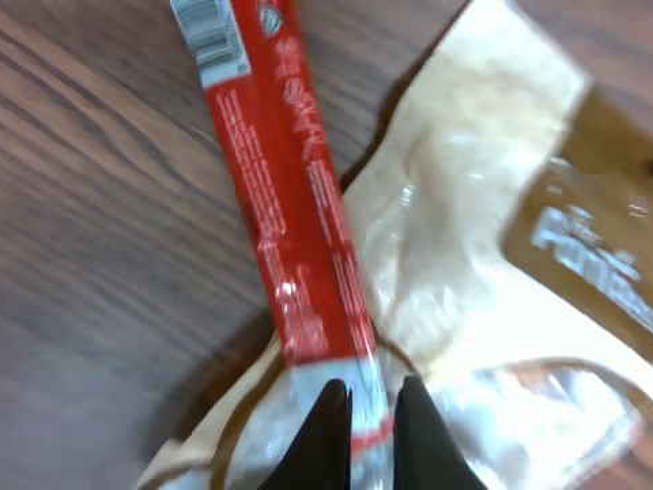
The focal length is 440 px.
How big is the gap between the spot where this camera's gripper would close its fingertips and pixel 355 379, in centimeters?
3.2

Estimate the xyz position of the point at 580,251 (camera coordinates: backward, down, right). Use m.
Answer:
(-0.123, 0.002, 0.074)

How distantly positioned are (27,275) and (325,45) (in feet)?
0.371

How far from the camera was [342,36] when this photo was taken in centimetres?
12.9

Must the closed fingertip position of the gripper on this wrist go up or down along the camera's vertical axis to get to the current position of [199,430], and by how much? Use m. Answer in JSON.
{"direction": "down", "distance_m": 0.022}

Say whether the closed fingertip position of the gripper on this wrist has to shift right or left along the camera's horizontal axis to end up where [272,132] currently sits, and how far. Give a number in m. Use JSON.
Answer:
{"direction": "left", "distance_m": 0.022}

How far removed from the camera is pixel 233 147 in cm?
12.4

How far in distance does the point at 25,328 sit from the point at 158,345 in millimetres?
40

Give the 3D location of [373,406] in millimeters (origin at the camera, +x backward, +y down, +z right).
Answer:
(-128, 47, 14)

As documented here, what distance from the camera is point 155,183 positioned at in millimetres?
137

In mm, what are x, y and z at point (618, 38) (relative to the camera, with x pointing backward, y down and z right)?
(-130, -65, 92)

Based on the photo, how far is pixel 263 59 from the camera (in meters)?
0.119

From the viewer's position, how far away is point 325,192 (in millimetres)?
121

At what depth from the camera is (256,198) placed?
0.125m

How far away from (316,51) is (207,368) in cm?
10.6

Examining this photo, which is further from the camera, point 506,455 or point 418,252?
point 506,455

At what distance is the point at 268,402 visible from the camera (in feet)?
0.442

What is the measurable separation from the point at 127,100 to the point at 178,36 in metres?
0.023

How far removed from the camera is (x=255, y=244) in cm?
12.8

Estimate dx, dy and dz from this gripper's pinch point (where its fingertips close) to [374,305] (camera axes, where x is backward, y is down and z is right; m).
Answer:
(-0.036, -0.016, 0.007)

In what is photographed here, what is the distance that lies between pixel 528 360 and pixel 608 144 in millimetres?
71

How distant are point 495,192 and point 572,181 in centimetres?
2.6

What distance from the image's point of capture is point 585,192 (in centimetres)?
12.5

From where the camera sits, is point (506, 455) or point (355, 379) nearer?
point (355, 379)

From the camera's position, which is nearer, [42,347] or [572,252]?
[572,252]
